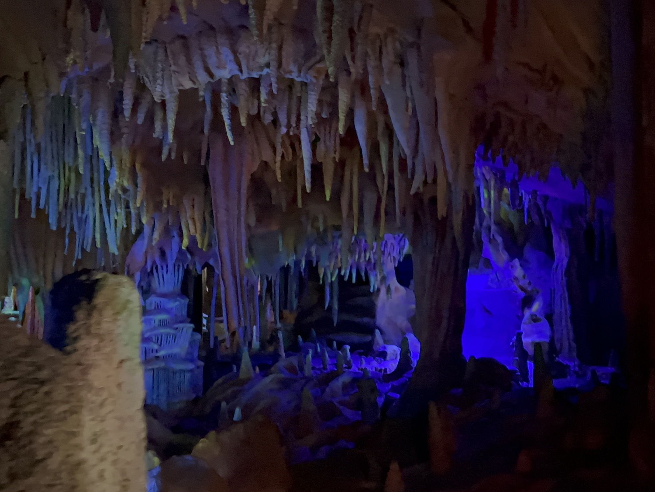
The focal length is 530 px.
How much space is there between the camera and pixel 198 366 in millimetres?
12634

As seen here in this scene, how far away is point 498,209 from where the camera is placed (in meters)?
12.6

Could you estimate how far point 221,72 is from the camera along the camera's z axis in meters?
4.92

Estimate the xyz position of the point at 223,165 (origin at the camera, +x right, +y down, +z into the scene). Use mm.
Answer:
(-1367, -1052, 6963)

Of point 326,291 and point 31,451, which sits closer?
point 31,451

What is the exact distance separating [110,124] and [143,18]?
87.4 inches

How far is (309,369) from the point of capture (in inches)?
472

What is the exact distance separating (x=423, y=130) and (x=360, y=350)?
13501mm

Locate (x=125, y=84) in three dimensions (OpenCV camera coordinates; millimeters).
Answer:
(-1882, -1501, 4900)

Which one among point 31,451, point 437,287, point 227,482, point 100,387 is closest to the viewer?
point 31,451

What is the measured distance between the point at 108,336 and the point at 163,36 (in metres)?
3.19

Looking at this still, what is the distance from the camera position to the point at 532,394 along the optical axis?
28.1 ft

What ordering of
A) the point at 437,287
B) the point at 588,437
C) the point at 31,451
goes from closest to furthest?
the point at 31,451 → the point at 588,437 → the point at 437,287

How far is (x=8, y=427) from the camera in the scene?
1.64m

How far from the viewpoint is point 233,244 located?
7126 millimetres

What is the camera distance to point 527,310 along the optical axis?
1545 cm

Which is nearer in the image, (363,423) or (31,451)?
(31,451)

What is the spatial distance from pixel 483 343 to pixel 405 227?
10385 millimetres

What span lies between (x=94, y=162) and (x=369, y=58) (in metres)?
3.97

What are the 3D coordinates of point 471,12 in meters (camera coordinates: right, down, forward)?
(1.16, -1.88, 4.32)

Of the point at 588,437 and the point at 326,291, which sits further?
the point at 326,291

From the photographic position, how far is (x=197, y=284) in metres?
17.4

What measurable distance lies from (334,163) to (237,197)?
1.50 metres
